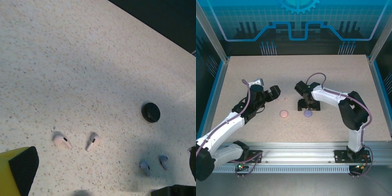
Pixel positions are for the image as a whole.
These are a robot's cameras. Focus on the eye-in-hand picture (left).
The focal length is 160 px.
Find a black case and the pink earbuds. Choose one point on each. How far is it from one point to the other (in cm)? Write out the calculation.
Black case: pixel (150, 112), depth: about 36.8 cm
Pink earbuds: pixel (62, 141), depth: about 24.9 cm
Gap across the image: about 17.2 cm
Depth gap = 36.8 - 24.9 = 11.9 cm
Total distance = sqrt(gap across the image^2 + depth gap^2) = sqrt(17.2^2 + 11.9^2) = 20.9 cm
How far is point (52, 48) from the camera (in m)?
0.311
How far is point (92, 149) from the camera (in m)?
0.281
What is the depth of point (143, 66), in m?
0.448
